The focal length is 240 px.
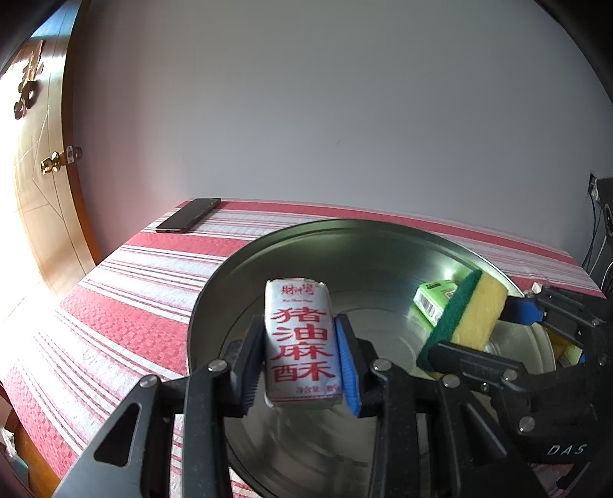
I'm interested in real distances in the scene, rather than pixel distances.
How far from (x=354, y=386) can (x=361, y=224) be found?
7.66 inches

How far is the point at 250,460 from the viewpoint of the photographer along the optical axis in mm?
100

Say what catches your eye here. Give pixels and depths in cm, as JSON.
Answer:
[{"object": "wall", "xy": [326, 115], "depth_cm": 38.8}]

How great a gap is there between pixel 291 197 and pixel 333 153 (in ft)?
0.430

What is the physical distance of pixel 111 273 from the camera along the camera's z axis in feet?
0.853

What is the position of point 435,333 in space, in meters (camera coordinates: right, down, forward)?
(0.074, 0.039, 0.108)

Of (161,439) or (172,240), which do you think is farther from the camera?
(172,240)

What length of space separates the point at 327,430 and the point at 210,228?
1.135 feet

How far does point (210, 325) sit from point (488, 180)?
58.9cm

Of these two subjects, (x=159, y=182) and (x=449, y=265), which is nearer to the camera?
(x=449, y=265)

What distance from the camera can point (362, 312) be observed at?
0.216 meters

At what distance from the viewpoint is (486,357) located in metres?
0.073

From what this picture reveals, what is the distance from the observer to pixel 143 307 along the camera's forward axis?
21.4cm

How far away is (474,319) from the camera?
0.323 feet

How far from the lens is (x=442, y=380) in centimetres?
6.3

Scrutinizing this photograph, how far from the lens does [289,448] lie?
0.112m

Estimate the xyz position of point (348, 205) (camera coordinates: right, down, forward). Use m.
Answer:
(0.102, -0.121, 0.483)

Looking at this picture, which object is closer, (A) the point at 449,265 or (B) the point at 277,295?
(B) the point at 277,295
